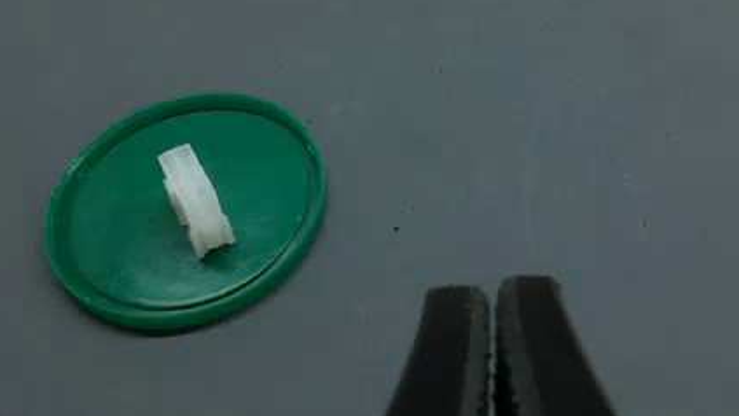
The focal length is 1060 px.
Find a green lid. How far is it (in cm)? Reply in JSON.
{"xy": [110, 238], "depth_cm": 32.7}
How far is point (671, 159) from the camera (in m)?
0.33
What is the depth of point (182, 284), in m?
0.31
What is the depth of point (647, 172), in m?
0.33
